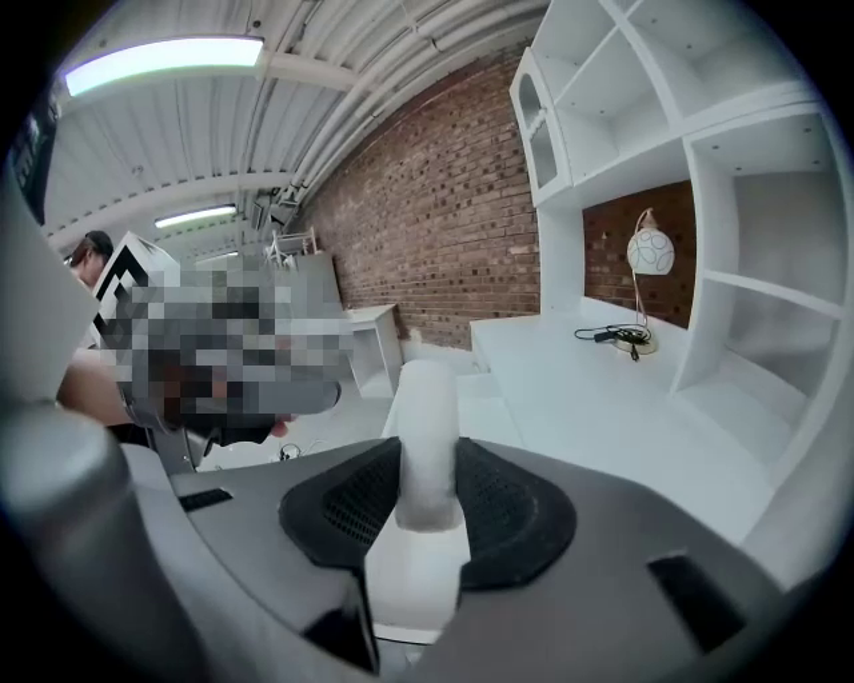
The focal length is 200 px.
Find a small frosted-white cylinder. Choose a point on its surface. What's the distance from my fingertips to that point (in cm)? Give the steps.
Where the fingertips would meet: at (417, 436), depth: about 10.7 cm
Small frosted-white cylinder: at (430, 434), depth: about 10.4 cm
Ahead = object depth - fingertip depth = 10.4 - 10.7 = -0.3 cm
Right of the fingertips: about 0.7 cm
Down from the fingertips: about -0.3 cm
Straight-line distance = sqrt(ahead^2 + right^2 + down^2) = sqrt((-0.3)^2 + 0.7^2 + (-0.3)^2) = 0.8 cm
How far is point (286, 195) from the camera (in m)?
2.24
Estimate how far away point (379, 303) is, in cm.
220.5
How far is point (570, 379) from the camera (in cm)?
41.4
